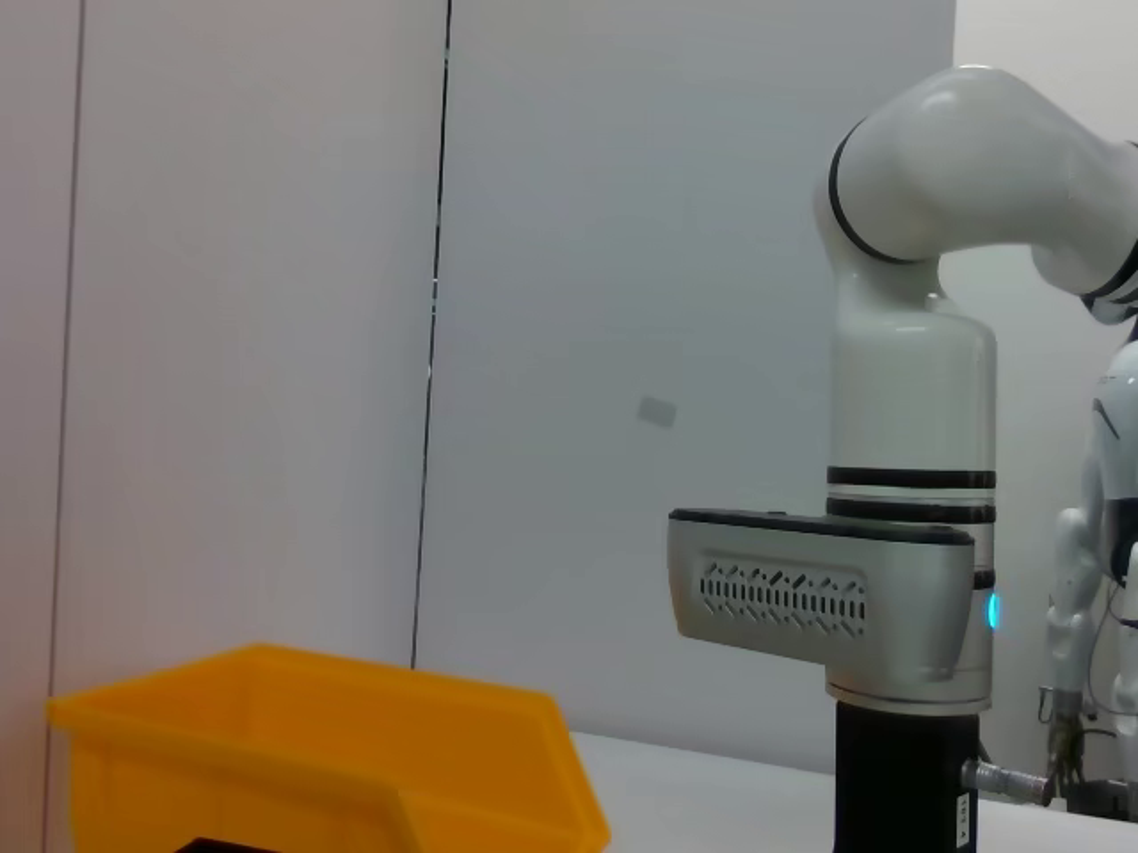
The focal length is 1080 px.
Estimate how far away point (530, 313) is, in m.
0.88
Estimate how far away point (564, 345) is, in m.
0.87
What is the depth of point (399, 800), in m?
0.40
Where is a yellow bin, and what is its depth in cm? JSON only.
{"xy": [226, 763], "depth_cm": 43.7}
